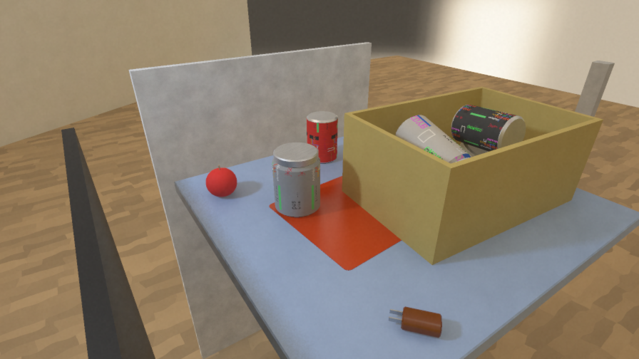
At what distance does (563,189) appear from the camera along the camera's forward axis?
2.254ft

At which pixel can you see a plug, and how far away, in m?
[418,321], 0.449 m

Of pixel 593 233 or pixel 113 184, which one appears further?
pixel 113 184

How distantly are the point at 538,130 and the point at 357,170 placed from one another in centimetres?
38.8

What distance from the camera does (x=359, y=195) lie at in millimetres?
706

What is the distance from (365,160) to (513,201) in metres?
0.256

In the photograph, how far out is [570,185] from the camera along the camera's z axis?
0.695m

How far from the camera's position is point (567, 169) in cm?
65.8

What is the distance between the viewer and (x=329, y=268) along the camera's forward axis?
0.560m

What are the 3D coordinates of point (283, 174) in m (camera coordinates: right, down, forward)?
(-0.063, -0.009, 0.633)

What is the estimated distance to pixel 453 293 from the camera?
1.694ft

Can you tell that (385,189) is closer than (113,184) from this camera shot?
Yes

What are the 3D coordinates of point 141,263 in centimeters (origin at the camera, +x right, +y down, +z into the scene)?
(-88.5, 41.7, 180.4)

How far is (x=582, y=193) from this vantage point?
753 mm

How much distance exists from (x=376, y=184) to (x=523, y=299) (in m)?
0.278

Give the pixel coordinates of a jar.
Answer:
(297,179)

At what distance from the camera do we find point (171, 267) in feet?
5.829

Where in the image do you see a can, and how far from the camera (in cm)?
(487, 127), 64.1 cm

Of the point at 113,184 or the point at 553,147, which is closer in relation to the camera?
the point at 553,147

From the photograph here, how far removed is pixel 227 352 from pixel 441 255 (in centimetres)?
110.7
